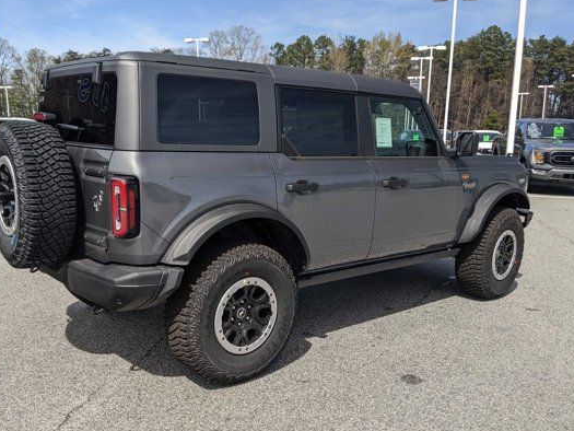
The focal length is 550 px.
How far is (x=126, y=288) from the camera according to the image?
294 centimetres

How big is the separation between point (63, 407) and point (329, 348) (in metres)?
1.84

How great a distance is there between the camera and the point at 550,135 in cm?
1488

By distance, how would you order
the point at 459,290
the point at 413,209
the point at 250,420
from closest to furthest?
the point at 250,420 → the point at 413,209 → the point at 459,290

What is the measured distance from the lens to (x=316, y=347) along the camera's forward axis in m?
3.99

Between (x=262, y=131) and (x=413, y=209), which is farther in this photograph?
(x=413, y=209)

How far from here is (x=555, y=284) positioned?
584cm

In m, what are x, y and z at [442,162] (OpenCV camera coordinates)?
(1.31, -0.45, 4.66)

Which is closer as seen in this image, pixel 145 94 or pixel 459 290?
pixel 145 94

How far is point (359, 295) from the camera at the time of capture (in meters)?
5.27

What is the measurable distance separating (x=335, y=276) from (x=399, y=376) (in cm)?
85

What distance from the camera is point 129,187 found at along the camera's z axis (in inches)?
114

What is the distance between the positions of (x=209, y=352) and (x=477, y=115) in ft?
235

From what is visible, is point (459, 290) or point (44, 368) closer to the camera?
point (44, 368)

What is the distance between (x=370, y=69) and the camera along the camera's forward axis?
52.8m

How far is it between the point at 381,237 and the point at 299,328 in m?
0.97

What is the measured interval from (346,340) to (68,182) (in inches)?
89.9

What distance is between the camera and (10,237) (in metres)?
3.37

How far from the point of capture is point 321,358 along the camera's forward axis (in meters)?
3.80

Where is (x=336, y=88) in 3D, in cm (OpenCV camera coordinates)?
(36, -92, 400)

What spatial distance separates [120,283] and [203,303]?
1.58ft

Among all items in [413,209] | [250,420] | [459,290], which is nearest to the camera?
[250,420]

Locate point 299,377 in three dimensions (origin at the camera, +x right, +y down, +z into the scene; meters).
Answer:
(0.08, 1.04, 3.48)
